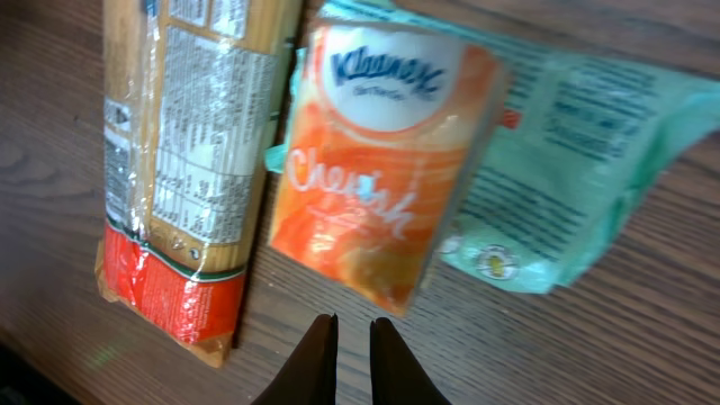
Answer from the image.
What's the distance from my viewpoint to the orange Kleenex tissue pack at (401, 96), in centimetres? 8.8 cm
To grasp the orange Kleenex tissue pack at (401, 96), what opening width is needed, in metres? 0.051 m
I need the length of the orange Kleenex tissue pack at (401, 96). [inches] 2.8 in
